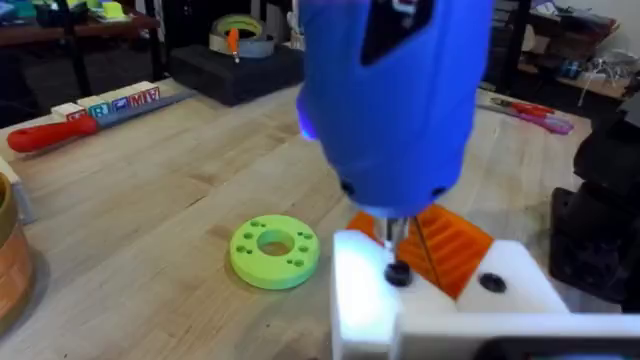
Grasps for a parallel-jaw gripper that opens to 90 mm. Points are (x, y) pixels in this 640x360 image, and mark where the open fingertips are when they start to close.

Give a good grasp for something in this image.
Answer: [[276, 254], [327, 257]]

